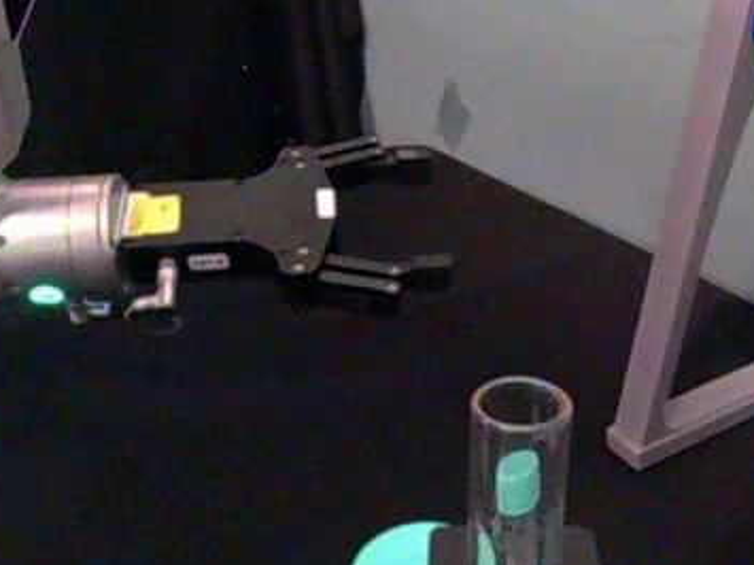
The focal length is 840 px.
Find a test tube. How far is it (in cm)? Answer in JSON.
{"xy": [517, 415], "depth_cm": 14.4}
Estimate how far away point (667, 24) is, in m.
0.562
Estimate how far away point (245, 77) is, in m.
0.958
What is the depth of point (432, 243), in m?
0.678
